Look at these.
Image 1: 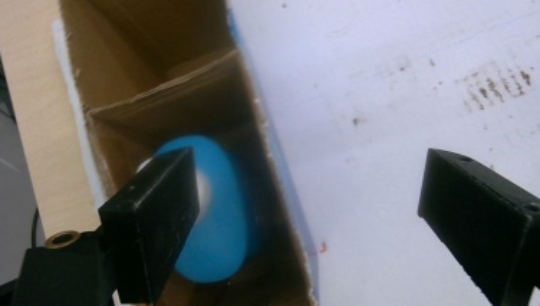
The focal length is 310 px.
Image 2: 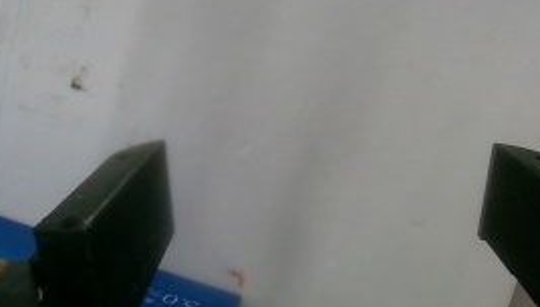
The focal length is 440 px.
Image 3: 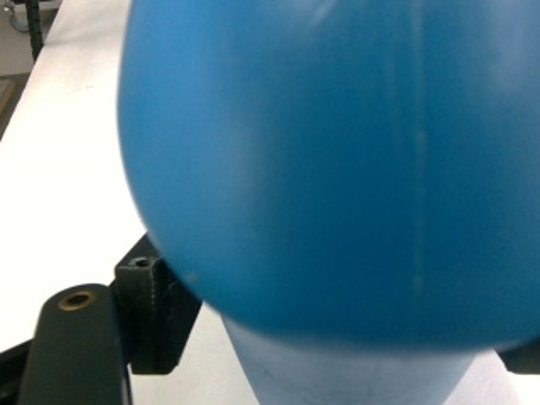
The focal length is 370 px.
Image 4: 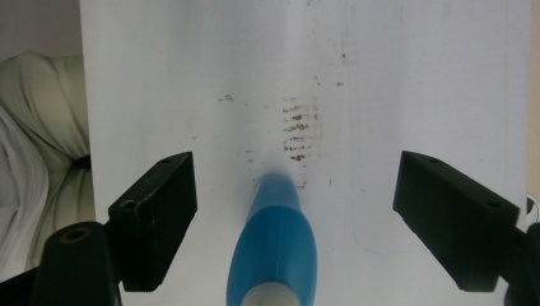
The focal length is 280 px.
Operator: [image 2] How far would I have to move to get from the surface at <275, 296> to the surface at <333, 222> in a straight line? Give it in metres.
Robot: 0.052
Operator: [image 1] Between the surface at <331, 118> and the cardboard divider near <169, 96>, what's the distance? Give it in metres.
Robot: 0.187
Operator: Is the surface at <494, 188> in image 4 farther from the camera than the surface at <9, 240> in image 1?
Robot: no
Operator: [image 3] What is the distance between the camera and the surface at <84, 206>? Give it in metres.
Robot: 0.239
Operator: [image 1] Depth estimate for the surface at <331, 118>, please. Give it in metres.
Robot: 0.328
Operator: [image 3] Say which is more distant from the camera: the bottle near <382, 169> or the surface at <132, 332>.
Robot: surface at <132, 332>
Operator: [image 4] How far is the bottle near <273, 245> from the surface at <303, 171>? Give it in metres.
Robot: 0.166
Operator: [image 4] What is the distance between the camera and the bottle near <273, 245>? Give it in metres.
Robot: 0.155
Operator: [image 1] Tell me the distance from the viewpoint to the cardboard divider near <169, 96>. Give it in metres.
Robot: 0.190
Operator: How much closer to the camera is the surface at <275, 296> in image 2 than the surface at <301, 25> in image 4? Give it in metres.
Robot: 0.063
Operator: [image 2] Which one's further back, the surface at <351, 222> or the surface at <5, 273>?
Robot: surface at <351, 222>
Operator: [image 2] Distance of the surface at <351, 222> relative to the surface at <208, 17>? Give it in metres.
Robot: 0.130
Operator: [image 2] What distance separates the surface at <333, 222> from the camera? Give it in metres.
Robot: 0.230
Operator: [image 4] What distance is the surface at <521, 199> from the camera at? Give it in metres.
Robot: 0.315
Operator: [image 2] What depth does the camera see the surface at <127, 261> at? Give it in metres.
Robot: 0.085
